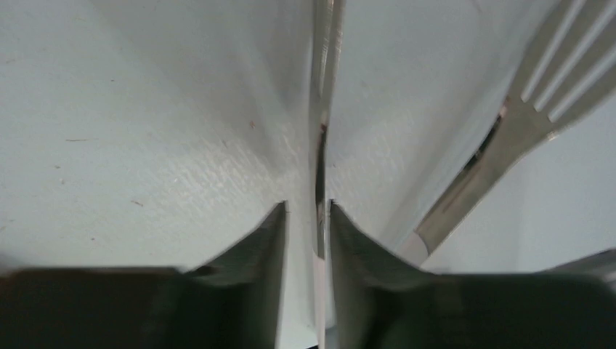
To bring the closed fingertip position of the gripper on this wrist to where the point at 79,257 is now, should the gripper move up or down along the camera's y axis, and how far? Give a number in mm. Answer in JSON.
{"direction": "down", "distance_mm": 31}

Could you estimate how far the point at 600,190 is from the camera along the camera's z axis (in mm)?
202

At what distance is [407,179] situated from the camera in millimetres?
175

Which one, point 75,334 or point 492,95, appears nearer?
point 75,334

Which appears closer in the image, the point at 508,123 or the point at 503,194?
the point at 508,123

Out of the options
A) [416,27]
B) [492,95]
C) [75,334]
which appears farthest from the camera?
[492,95]

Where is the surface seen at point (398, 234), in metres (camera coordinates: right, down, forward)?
(0.057, 0.039, 0.203)

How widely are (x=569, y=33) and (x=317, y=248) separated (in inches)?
6.56

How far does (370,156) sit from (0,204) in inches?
7.26

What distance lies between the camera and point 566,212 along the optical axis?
8.36 inches

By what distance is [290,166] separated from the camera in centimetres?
15.9

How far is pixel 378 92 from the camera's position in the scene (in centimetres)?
14.1

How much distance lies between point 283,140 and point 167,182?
6.2 centimetres

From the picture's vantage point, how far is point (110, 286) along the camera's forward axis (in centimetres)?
3.3

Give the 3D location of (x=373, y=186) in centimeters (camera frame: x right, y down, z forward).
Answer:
(3.5, 0.7, 17.5)

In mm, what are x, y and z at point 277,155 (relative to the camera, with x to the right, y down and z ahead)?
(-16, -9, 155)

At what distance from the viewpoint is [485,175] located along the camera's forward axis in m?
0.17

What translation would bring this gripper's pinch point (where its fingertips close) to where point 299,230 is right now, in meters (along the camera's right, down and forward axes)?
(-0.005, 0.016, 0.039)

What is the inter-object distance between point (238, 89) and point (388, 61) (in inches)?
2.56

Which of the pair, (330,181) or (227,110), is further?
(330,181)

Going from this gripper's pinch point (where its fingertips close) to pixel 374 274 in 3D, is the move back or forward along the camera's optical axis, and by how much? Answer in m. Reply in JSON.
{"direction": "back", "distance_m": 0.078}

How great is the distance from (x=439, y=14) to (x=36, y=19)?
0.487 feet

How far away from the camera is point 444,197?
0.18 meters

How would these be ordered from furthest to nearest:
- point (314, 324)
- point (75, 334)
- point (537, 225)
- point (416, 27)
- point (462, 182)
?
point (314, 324)
point (537, 225)
point (462, 182)
point (416, 27)
point (75, 334)

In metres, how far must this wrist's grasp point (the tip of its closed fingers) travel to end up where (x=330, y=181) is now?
0.03

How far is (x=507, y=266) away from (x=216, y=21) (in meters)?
0.26

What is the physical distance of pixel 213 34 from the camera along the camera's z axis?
0.12 metres
